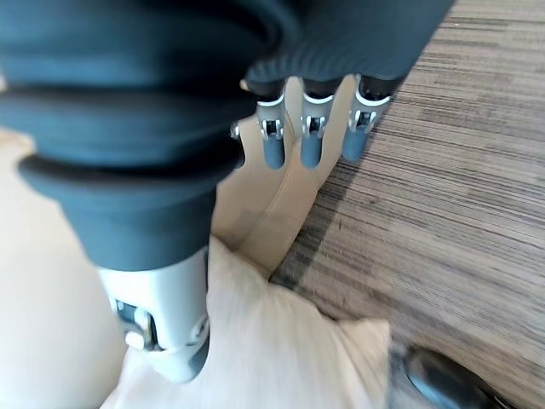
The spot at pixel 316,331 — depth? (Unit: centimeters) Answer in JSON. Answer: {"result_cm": 32.0}
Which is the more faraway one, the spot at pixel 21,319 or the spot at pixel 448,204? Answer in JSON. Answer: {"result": "spot at pixel 448,204"}
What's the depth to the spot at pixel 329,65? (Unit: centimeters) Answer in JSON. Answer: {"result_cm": 6.7}
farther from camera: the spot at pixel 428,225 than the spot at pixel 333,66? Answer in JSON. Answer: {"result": true}
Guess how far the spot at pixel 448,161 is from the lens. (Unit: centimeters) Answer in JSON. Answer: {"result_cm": 54.2}
